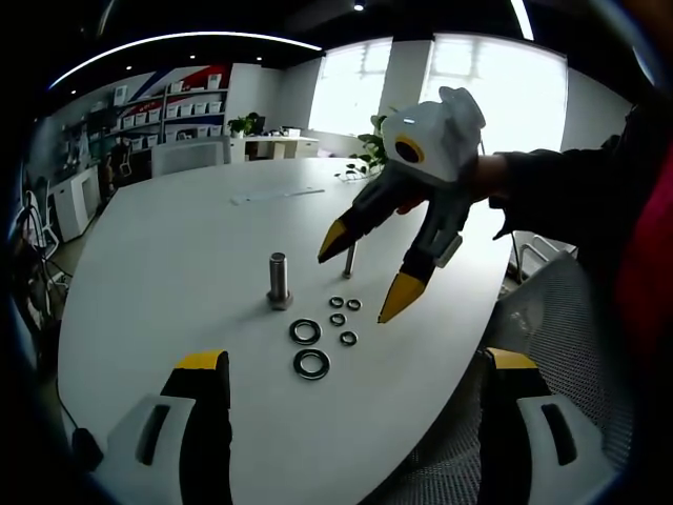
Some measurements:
Has pixel (219, 339) got more than 40 cm of space between it and the camera? Format: JSON
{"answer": false}
Along the viewing direction, how far away is pixel (320, 216)? (in centimeters) Round it. Format: JSON
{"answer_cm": 52}
What distance separates pixel (440, 392) from pixel (501, 323)? (in centimeters) Round it. Format: JSON
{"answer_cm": 18}
